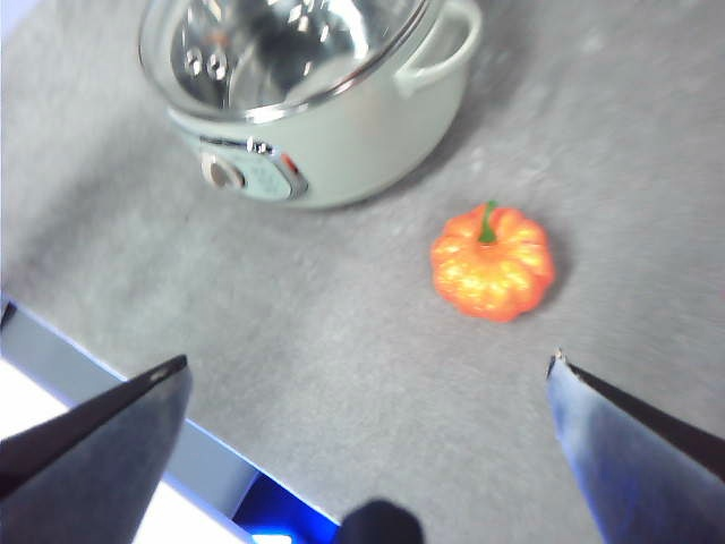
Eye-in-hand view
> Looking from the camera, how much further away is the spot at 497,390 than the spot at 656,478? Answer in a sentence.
The spot at 497,390 is more remote from the camera than the spot at 656,478 by 26.3 cm.
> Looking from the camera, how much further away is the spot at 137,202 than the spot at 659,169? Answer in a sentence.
The spot at 137,202 is more remote from the camera than the spot at 659,169 by 14.3 cm.
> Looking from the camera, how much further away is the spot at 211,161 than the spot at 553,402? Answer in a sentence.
The spot at 211,161 is more remote from the camera than the spot at 553,402 by 24.6 cm.
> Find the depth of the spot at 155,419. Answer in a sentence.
The image puts the spot at 155,419 at a depth of 10.8 cm.
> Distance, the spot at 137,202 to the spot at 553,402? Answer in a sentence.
Between the spot at 137,202 and the spot at 553,402, the distance is 50.0 cm.
